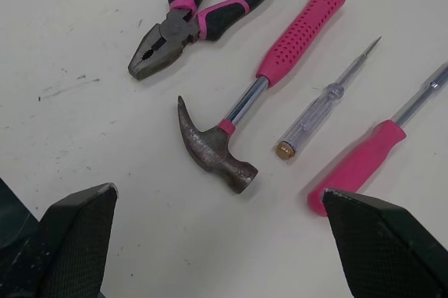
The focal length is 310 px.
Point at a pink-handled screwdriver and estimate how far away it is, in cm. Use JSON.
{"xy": [367, 156], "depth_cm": 20.0}
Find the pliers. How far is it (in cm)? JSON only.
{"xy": [161, 47], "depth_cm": 21.0}
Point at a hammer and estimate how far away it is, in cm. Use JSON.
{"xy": [206, 146], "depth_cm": 20.0}
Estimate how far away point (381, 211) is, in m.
0.074
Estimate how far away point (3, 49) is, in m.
0.214
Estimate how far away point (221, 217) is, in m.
0.204
